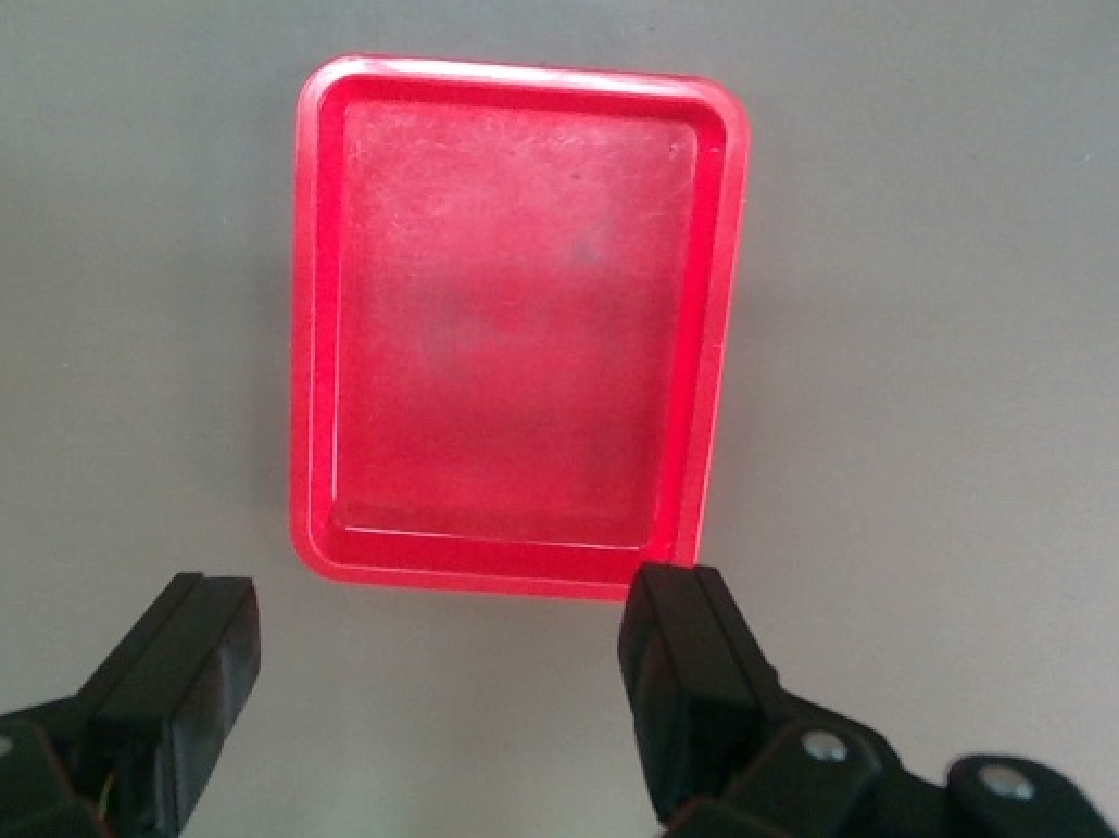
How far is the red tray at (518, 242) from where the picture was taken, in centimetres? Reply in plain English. From the lens, the red tray at (518, 242) is about 52.9cm away.
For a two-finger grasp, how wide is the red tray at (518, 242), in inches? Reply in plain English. Side to side, the width of the red tray at (518, 242) is about 10.3in.
